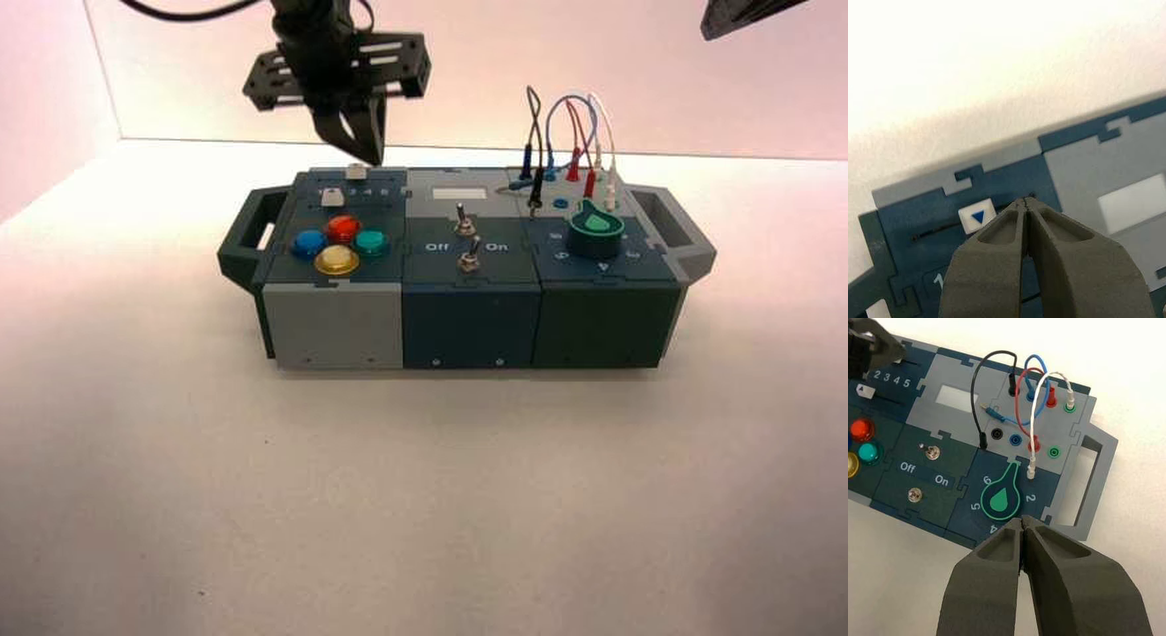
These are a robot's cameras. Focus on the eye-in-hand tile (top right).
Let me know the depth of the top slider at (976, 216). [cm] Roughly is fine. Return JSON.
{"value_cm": 15}

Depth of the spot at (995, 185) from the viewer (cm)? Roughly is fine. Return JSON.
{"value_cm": 17}

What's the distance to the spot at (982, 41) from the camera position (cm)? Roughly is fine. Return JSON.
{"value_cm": 26}

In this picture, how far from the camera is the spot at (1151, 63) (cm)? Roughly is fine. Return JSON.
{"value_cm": 29}

